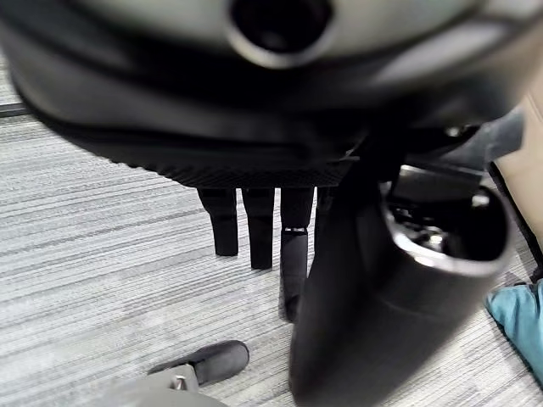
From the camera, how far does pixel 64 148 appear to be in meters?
0.59

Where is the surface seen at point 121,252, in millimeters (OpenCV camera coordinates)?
(-353, 85, 561)

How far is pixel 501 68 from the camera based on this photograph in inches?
1.93

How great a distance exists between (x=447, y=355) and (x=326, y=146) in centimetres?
81.9

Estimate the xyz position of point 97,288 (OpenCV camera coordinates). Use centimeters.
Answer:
(-38.6, 15.6, 53.3)

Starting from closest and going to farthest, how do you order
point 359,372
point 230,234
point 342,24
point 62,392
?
point 342,24
point 359,372
point 230,234
point 62,392

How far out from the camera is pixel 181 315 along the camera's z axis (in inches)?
21.74

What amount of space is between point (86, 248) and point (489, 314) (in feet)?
3.41

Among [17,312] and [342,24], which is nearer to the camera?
[342,24]

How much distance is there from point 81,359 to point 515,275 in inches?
44.71

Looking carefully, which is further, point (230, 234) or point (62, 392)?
point (62, 392)

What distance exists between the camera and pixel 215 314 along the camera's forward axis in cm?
56.6

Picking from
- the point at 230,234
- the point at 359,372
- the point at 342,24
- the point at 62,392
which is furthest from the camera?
the point at 62,392

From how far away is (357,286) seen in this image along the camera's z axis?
0.06 metres

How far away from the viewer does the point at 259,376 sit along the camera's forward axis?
21.88 inches

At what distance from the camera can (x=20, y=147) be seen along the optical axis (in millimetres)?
570

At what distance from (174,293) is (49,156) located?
42.1 centimetres

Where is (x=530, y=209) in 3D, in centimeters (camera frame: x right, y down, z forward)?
(77.0, -1.1, 79.8)

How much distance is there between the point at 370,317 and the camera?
60mm

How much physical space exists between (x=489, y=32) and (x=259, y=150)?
0.158 feet

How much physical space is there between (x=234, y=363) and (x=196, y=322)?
125mm

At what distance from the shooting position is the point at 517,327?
68.0 cm

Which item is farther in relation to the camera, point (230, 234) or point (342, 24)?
point (230, 234)
